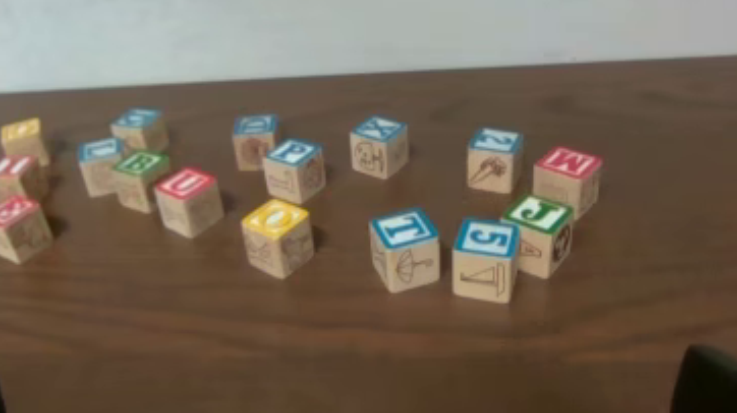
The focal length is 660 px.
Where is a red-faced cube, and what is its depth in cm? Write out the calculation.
Location: (190, 200)
Endpoints: (181, 169), (197, 233)
Size in the image = sqrt((197 - 181)^2 + (233 - 169)^2) = 66 px
Real size ≈ 4.3 cm
Distance = focal length * real size / size in the image = 660 * 4.3 / 66 = 43.0 cm
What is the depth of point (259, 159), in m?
0.481
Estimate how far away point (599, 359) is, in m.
0.303
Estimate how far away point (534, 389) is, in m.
0.293
